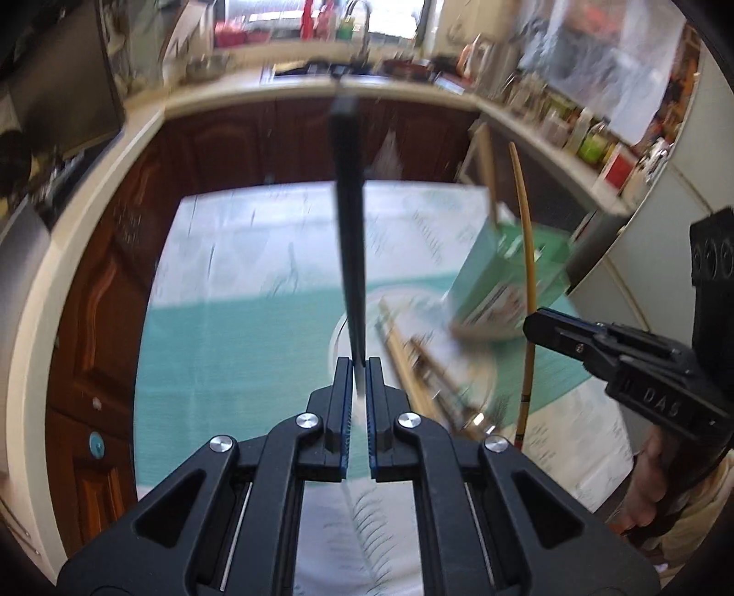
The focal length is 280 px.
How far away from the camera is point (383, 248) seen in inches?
16.80

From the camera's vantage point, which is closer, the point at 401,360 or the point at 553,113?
the point at 401,360

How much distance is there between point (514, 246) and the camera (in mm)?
263

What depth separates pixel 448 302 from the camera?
0.347 meters

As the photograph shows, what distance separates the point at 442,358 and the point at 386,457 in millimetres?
261

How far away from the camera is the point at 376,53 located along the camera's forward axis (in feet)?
3.135

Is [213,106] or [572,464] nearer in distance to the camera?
[572,464]

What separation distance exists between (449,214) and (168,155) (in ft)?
2.578

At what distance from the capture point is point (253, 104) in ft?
2.092

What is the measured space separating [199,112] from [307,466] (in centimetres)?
88.9

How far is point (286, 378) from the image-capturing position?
11.00 inches

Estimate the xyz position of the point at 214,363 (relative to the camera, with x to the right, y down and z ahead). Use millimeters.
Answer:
(-162, 78, 275)

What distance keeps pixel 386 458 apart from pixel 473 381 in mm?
268

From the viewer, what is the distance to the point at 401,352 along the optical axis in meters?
0.311

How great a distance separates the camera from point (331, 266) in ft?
1.239

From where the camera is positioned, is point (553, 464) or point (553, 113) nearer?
point (553, 464)

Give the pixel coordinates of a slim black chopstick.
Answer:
[350,220]

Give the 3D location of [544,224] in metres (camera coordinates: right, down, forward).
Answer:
(0.532, -0.199, 0.684)
